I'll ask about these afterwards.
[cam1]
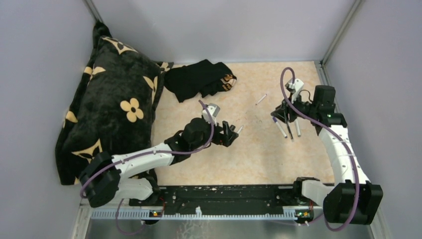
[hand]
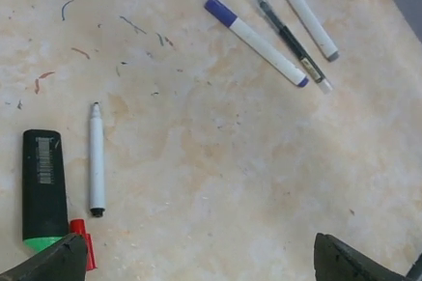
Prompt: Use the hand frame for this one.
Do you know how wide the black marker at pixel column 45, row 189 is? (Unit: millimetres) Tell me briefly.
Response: Just about 25 mm.

